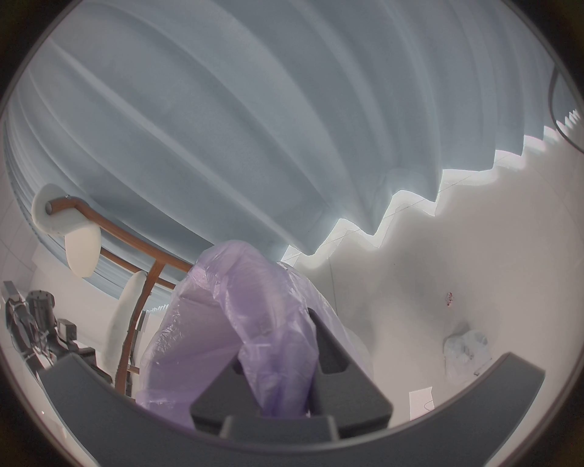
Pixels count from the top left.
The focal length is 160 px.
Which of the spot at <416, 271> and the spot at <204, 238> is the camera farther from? The spot at <204, 238>.
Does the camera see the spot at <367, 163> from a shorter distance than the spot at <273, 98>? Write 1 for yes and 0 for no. 0
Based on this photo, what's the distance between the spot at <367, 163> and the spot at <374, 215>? About 5.4 inches.
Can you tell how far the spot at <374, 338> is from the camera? About 11.8 inches.
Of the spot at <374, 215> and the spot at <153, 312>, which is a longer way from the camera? The spot at <153, 312>.
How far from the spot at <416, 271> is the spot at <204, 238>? About 22.8 inches.
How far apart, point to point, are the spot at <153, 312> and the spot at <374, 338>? About 96.4 inches.
